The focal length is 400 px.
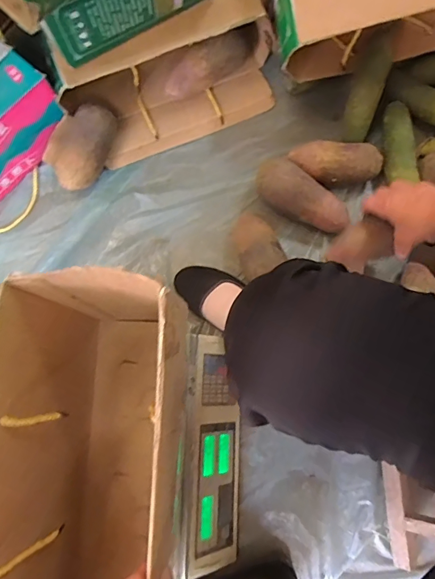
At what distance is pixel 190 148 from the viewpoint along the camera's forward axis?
0.765 metres

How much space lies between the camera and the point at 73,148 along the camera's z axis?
0.693 meters

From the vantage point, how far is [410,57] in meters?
0.748

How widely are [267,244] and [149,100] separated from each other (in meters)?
0.373

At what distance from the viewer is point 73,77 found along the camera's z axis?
0.648 m

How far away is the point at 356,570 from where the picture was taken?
2.043ft

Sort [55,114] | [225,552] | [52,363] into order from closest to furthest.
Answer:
[52,363] < [225,552] < [55,114]

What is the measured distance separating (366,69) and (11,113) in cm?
57.8

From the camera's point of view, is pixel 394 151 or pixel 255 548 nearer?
pixel 255 548

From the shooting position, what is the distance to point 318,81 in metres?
0.736

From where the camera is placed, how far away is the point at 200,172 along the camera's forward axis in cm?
75.3

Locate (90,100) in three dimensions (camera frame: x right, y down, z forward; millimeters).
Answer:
(-245, -363, 776)

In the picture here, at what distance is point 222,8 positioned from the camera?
664 mm

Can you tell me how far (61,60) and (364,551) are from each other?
2.971ft

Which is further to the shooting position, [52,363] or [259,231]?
[259,231]

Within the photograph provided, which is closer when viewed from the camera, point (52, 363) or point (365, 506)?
point (52, 363)

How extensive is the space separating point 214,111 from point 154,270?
325mm

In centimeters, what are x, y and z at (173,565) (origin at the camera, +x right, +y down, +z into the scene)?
(-5.6, 35.4, 51.7)

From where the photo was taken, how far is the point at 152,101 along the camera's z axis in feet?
2.502

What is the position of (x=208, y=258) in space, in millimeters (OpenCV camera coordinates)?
(-16, -56, 724)

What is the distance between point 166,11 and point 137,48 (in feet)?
0.227

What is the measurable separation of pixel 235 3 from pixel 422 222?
0.481 m

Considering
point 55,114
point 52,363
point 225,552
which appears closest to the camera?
point 52,363
